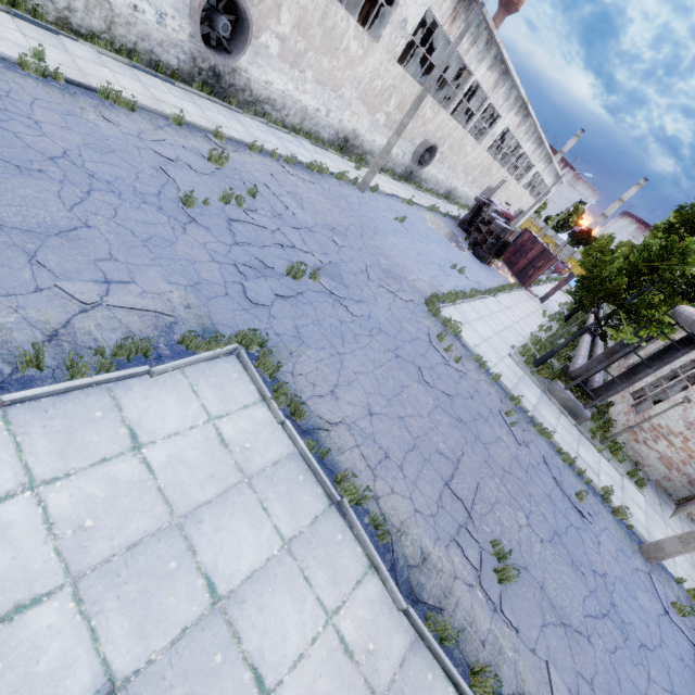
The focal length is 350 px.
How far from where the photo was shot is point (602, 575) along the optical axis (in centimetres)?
823

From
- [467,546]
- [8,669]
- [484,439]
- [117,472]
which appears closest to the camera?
[8,669]

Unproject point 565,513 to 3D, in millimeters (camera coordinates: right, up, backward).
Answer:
(5698, -4334, -9094)

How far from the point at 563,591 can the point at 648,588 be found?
422cm

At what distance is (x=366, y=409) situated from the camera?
23.7 ft

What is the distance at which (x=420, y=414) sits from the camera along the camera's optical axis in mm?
8250

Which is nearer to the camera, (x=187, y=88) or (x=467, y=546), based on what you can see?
(x=467, y=546)

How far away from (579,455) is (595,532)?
11.1ft

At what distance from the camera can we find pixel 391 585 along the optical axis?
486cm

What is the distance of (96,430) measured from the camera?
415 centimetres

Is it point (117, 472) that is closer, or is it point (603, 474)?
point (117, 472)

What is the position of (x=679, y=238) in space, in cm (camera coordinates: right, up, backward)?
(1233, 406, -1291)

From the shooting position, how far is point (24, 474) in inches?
139

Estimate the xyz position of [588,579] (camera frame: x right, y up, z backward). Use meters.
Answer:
(5.40, -5.20, -7.80)

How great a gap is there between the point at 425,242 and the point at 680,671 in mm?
17675

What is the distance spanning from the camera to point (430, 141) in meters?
26.1

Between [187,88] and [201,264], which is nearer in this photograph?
[201,264]

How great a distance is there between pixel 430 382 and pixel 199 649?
7.36 metres

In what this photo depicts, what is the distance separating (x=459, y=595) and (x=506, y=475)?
3863mm

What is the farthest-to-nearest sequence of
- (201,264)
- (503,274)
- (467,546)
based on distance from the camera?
(503,274), (201,264), (467,546)

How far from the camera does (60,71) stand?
9.00 meters

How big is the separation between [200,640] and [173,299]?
4.92m

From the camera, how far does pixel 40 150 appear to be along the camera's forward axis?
6695mm
